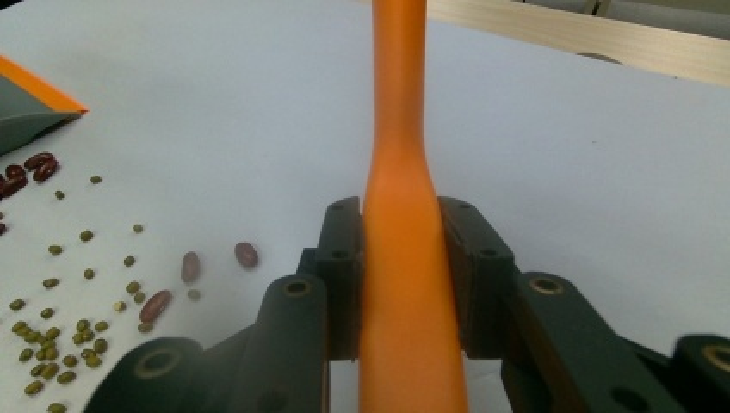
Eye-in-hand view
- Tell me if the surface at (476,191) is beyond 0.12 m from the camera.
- yep
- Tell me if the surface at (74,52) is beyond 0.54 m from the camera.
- nope
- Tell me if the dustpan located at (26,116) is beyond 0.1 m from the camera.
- yep
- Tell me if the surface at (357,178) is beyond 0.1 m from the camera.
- yep
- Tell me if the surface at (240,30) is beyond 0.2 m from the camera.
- yep
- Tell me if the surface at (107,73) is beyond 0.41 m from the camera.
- nope
